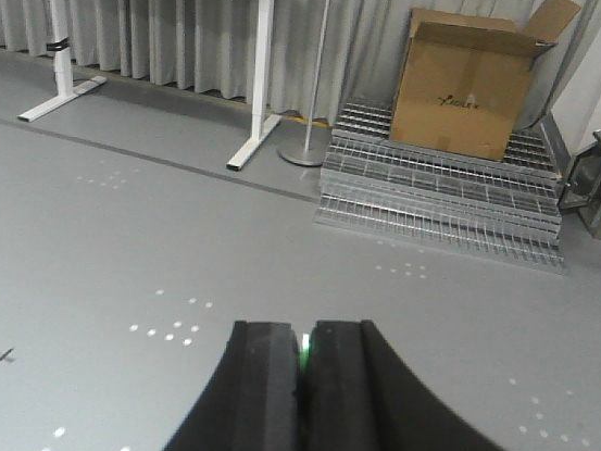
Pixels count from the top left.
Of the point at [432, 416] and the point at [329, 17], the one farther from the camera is the point at [329, 17].
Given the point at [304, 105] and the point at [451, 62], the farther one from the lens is the point at [304, 105].
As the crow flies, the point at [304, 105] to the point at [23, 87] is 4.8 ft.
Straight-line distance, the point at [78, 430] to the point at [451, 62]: 5.8 ft.
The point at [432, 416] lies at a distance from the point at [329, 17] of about 9.0 ft.
